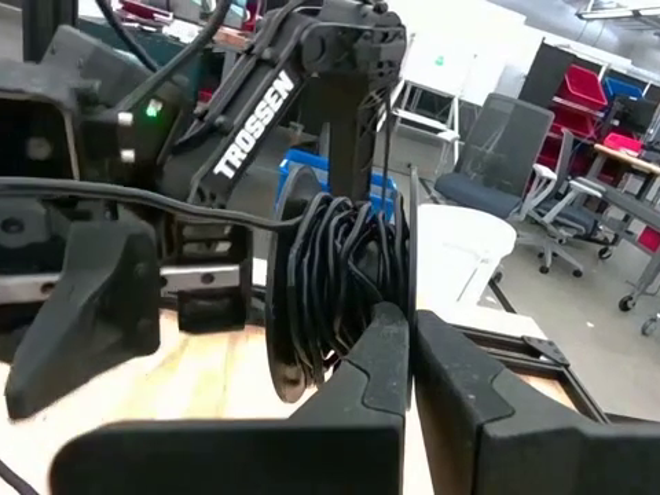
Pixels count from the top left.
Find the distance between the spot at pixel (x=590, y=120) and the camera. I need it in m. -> around 3.99 meters
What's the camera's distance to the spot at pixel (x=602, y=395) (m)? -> around 2.02 meters
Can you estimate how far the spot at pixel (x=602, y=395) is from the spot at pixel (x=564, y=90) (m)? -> around 3.21 meters
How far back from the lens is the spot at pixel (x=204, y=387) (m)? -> around 0.48 meters
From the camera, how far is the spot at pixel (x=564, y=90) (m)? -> around 4.11 meters
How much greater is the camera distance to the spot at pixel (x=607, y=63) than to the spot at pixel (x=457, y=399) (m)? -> around 4.44 meters
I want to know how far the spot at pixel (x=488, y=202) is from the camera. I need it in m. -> around 2.53 meters
